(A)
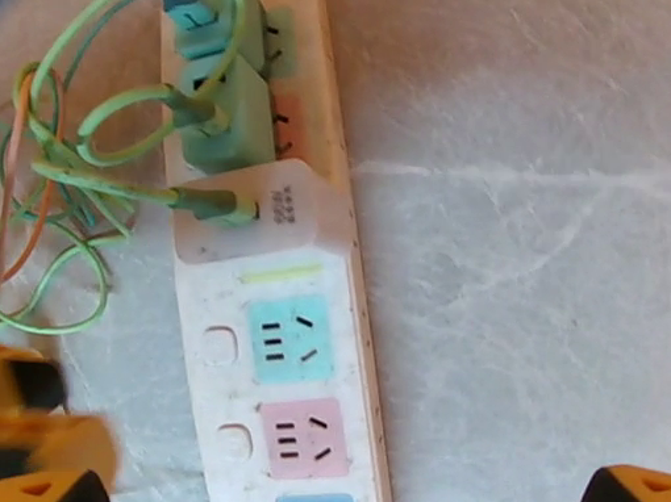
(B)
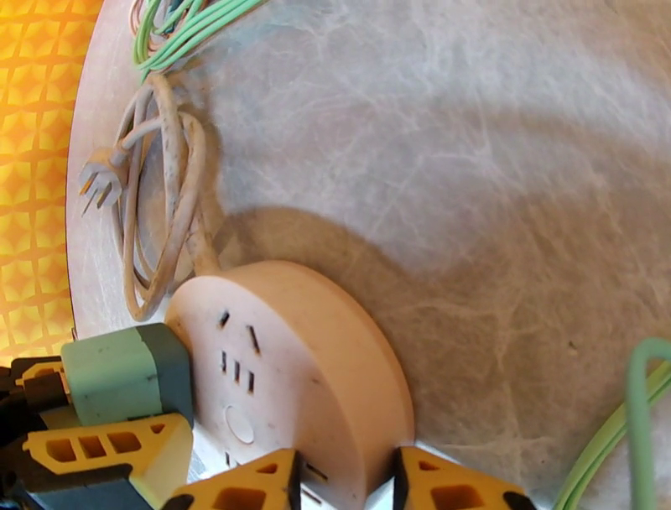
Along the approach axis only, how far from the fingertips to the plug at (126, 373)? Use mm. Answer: about 9 mm
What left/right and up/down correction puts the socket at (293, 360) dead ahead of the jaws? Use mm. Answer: left 15 mm / up 28 mm
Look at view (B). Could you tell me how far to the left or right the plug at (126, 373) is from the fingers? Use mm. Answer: left 71 mm
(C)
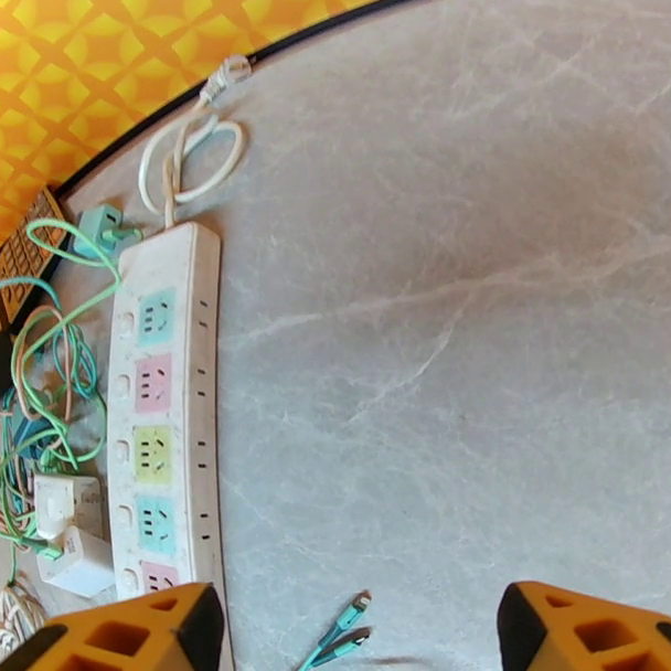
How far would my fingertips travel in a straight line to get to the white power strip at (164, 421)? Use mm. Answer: about 200 mm
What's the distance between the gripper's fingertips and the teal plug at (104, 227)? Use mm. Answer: about 361 mm
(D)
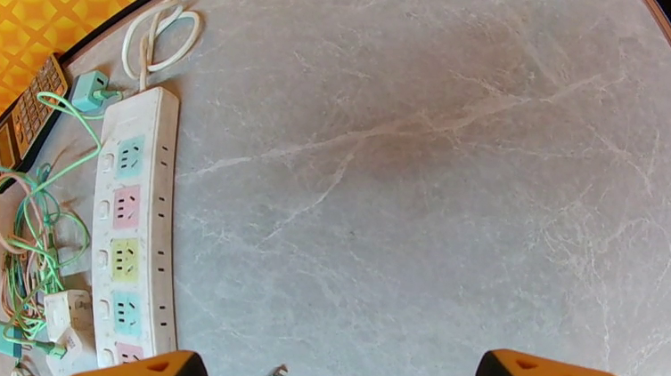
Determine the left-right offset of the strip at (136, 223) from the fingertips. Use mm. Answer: left 158 mm
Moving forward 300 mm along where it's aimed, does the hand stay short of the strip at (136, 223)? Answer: no
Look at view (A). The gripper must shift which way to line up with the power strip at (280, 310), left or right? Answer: left
